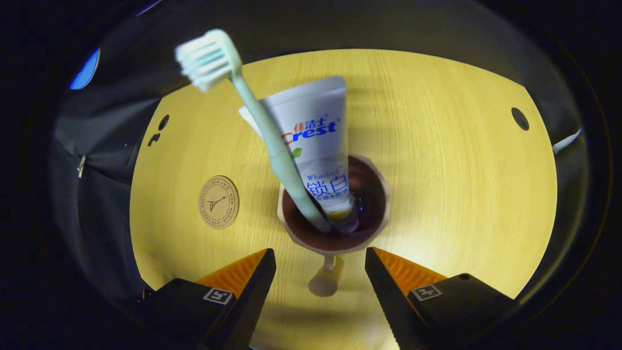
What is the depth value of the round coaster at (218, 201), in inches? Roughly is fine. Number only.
10
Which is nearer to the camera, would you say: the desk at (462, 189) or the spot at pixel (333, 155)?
spot at pixel (333, 155)
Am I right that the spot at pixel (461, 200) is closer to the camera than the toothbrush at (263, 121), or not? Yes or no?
no
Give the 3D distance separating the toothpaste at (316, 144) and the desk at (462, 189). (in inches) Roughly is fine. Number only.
8
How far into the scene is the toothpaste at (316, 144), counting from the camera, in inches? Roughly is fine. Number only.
3
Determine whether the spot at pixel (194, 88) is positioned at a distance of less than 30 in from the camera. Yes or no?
yes
